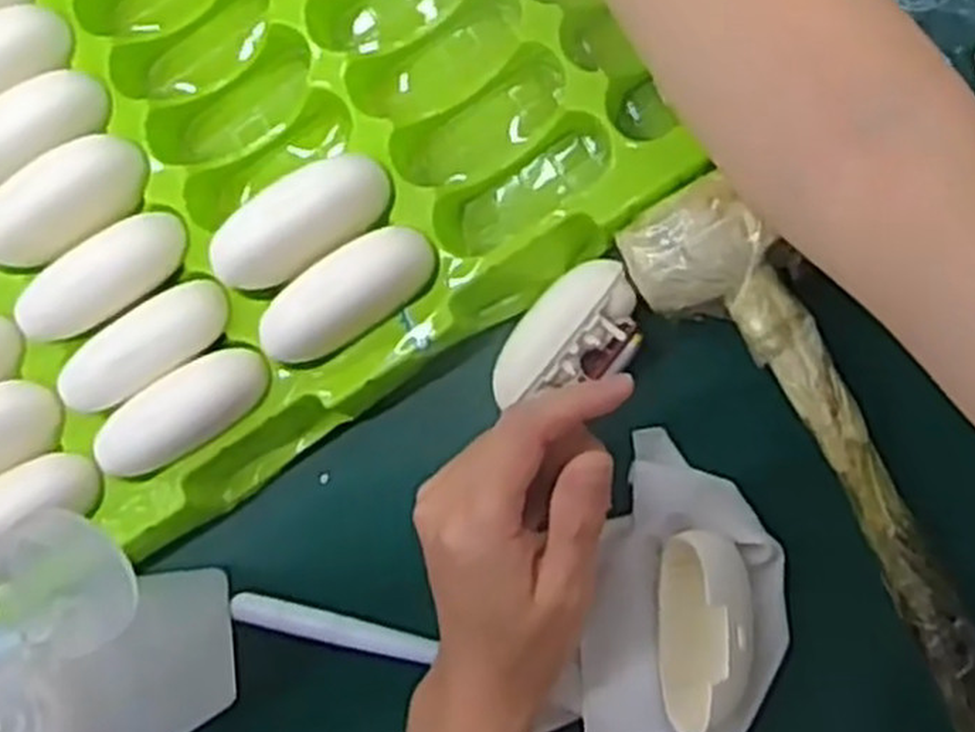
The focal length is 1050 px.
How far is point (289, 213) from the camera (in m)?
0.367
